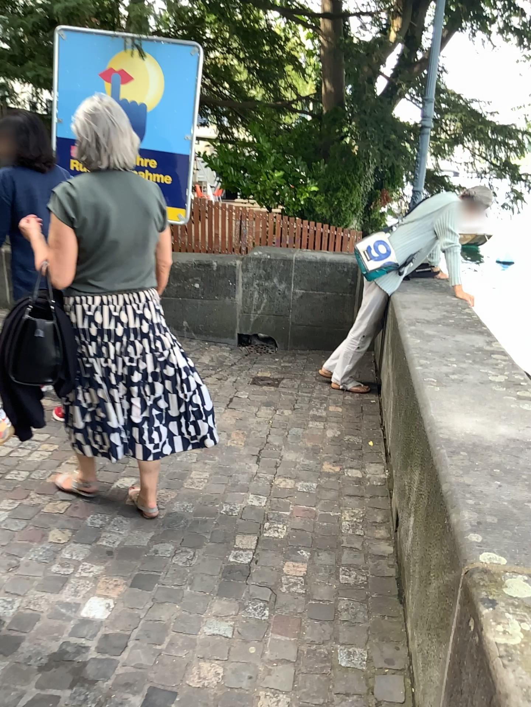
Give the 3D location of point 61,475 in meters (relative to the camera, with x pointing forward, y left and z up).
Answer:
(2.76, 0.95, -0.61)

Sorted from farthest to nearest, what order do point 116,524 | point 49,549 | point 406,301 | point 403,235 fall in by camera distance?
point 403,235 → point 406,301 → point 116,524 → point 49,549

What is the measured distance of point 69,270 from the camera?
209 centimetres

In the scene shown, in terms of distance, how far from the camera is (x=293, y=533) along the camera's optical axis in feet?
7.99

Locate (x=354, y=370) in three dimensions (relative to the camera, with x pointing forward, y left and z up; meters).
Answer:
(4.09, -0.62, -0.17)

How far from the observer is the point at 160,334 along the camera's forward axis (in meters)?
2.35

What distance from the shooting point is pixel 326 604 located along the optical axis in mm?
2025

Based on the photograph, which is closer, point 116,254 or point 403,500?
point 116,254

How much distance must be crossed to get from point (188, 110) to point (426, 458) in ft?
10.6

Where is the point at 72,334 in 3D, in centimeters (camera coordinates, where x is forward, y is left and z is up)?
(214, 70, 4)

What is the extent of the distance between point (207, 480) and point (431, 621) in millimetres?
1297

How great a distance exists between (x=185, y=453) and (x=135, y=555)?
816 millimetres

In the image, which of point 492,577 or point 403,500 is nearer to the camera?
point 492,577

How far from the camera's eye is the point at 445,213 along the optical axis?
3.61 metres

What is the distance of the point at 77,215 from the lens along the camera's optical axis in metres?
2.05

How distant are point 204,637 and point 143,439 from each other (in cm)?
85

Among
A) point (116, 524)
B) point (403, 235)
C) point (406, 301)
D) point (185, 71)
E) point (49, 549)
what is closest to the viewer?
point (49, 549)

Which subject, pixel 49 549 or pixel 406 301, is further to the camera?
pixel 406 301

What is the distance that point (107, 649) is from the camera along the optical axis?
1798mm

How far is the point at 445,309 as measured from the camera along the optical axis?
3303 mm

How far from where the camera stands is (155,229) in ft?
7.27

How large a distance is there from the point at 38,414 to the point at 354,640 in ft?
4.49

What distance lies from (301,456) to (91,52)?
3.20m
